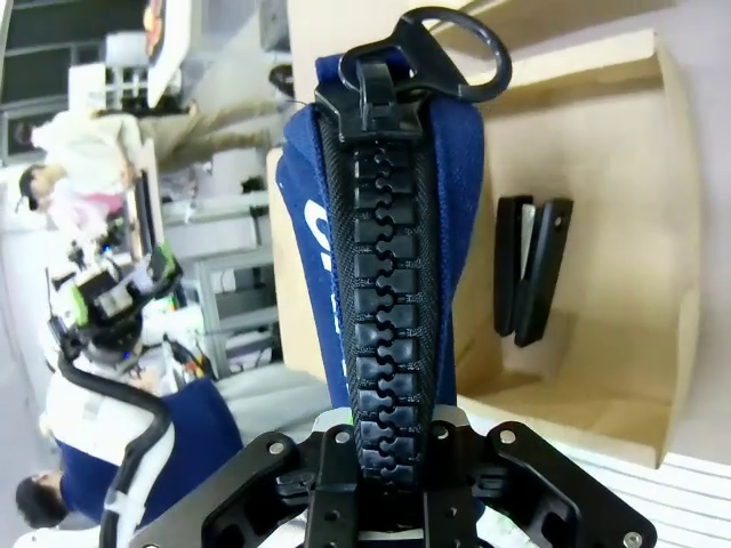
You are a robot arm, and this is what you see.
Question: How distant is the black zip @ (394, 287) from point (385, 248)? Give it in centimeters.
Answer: 0.8 centimetres

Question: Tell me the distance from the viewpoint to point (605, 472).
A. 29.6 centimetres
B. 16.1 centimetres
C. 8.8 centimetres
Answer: A.

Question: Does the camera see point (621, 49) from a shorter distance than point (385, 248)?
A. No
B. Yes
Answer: A.

